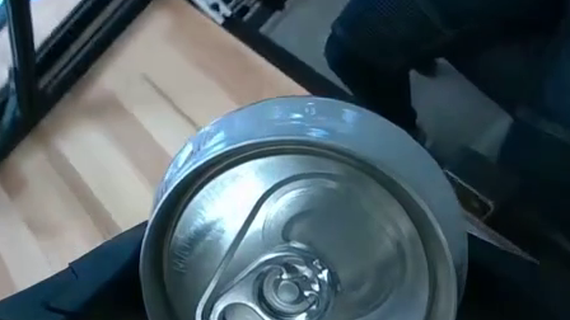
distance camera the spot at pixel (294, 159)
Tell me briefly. Around 74 mm.
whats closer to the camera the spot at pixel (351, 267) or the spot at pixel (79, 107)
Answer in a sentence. The spot at pixel (351, 267) is closer to the camera.
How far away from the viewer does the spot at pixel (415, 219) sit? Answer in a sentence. It's about 75 mm away.
